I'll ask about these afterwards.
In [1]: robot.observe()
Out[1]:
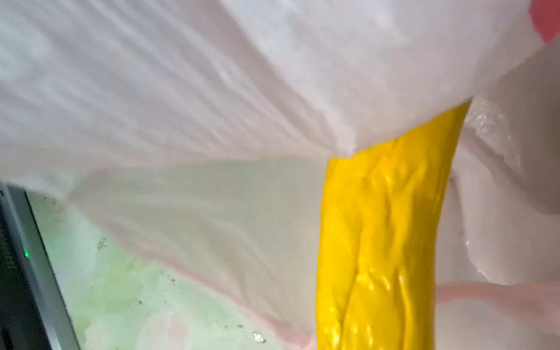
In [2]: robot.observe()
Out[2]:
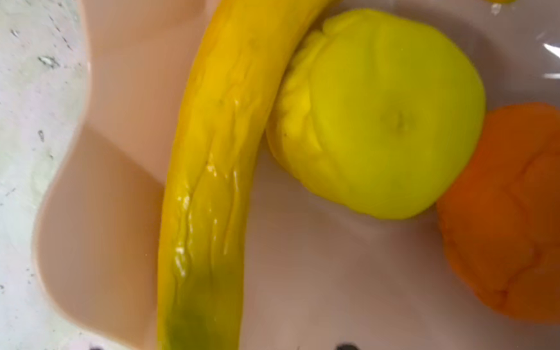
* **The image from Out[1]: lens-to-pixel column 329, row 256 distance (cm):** 7.1
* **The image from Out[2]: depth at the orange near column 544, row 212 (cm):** 14.4
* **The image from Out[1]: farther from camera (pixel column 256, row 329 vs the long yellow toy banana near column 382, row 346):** pixel column 256, row 329
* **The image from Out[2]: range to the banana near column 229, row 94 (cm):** 11.9
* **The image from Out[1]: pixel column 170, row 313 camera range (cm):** 24.6
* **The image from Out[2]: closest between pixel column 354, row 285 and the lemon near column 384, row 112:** lemon near column 384, row 112
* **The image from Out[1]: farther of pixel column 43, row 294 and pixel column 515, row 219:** pixel column 43, row 294
